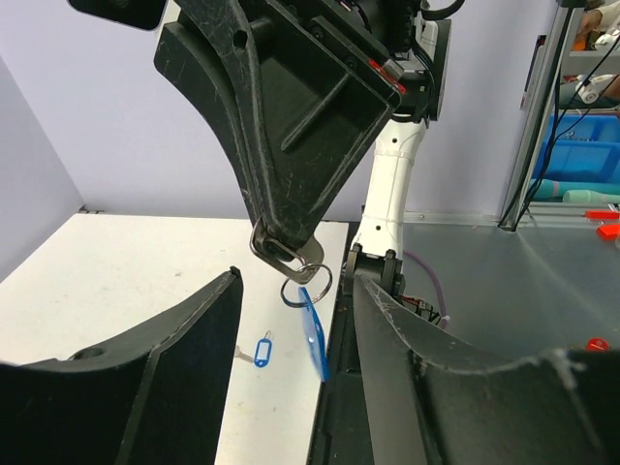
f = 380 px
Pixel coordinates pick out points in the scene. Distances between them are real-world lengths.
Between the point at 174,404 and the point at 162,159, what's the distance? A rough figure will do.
Roughly 87 centimetres.
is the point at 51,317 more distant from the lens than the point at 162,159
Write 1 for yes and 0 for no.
0
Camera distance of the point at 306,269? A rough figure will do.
Roughly 12 centimetres.
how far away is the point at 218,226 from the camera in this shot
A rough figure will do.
Roughly 85 centimetres.
